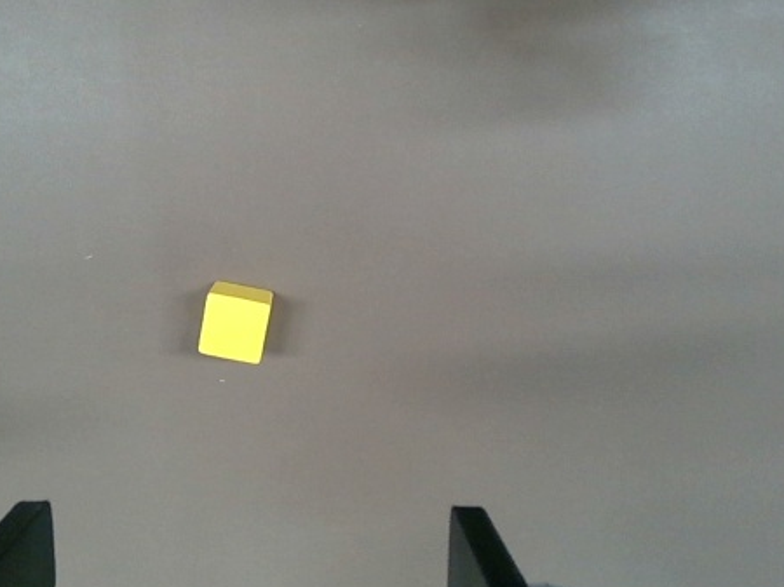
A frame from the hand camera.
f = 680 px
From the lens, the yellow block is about 20.6 inches away.
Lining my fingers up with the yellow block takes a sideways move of 1.4 inches to the left.
